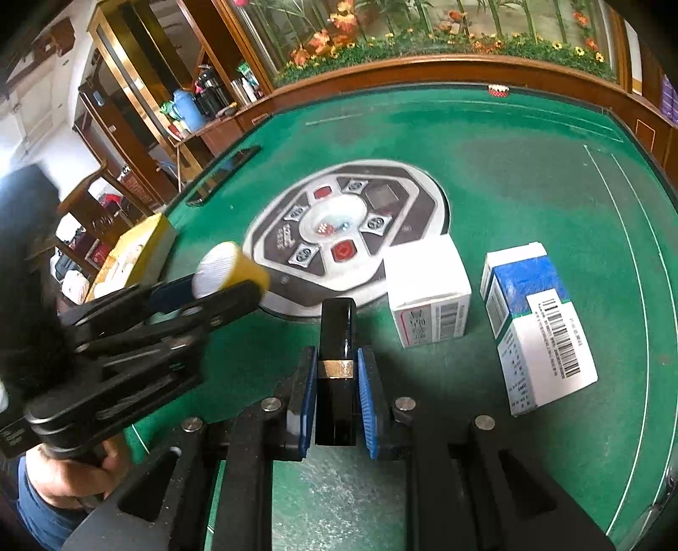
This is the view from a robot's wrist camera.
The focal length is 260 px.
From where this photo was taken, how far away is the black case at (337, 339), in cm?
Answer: Roughly 12.2 centimetres from the viewpoint.
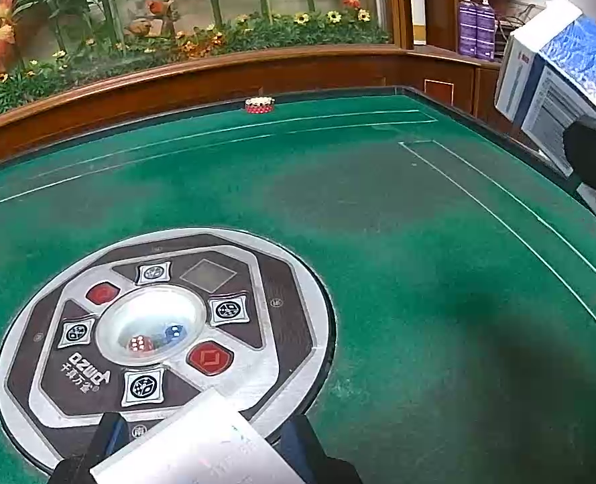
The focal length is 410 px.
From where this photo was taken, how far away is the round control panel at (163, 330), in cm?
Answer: Roughly 20.8 centimetres from the viewpoint.
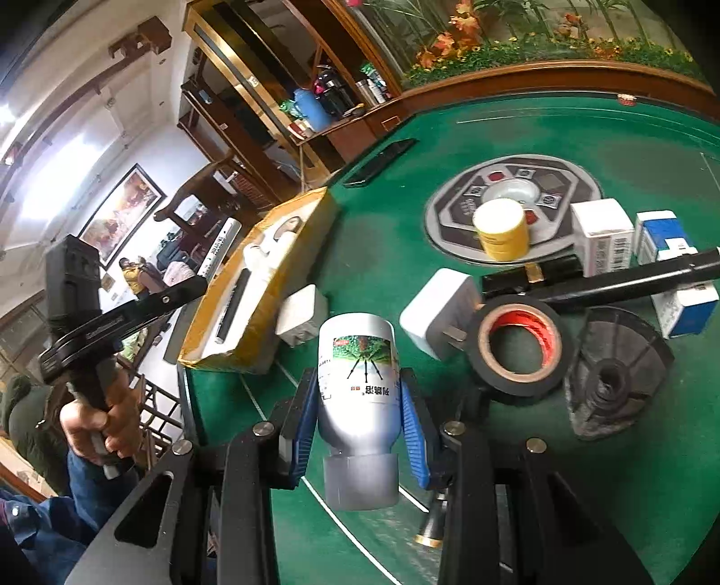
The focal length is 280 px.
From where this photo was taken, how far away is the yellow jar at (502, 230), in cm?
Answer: Roughly 17.3 centimetres from the viewpoint.
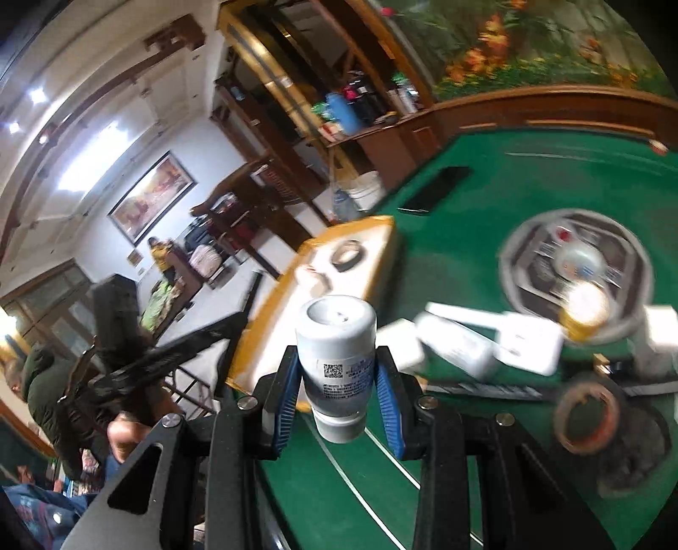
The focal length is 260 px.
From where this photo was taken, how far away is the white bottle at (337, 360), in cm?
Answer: Roughly 9.9 centimetres from the viewpoint.
